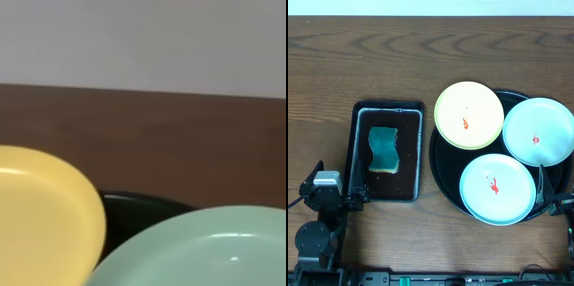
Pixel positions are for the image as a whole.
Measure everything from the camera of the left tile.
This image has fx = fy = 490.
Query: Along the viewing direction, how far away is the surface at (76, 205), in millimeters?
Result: ~380 mm
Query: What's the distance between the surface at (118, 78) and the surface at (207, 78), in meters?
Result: ~0.116 m
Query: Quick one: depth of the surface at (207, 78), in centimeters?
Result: ~61.5 cm
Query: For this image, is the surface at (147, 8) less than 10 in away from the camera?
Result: No
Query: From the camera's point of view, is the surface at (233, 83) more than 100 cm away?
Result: No
